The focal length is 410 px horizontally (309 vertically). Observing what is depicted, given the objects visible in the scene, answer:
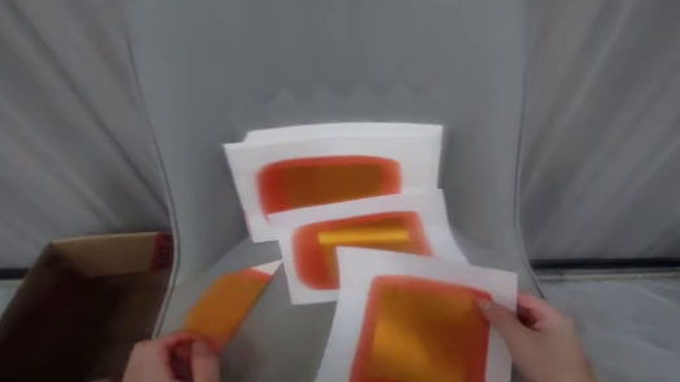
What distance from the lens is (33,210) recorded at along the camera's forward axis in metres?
0.84

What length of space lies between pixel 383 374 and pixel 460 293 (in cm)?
13.2

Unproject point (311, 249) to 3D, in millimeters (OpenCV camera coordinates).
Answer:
(-37, 103, 543)

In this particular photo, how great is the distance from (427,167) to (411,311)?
0.733 feet

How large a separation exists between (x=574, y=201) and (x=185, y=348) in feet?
2.44

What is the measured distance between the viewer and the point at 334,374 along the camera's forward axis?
40.8 cm

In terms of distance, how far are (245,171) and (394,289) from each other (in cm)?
24.8

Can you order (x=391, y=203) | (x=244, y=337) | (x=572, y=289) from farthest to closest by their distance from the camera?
1. (x=572, y=289)
2. (x=391, y=203)
3. (x=244, y=337)

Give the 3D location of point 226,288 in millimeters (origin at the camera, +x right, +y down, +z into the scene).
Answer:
(-132, 151, 484)

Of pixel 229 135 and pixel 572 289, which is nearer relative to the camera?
pixel 229 135

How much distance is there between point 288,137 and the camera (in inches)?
18.74

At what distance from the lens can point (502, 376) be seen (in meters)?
0.38

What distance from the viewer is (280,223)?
549 millimetres

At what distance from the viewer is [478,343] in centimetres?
38.5

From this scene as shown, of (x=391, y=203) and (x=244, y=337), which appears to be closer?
(x=244, y=337)

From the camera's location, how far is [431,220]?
529 mm

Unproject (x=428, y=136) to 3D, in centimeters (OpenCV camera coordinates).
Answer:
(10.4, -8.4, 47.6)

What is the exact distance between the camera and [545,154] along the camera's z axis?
66.5cm

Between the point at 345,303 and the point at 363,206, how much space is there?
0.16 m

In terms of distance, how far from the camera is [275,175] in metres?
0.50

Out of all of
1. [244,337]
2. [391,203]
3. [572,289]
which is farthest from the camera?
[572,289]

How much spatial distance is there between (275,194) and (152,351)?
0.828ft
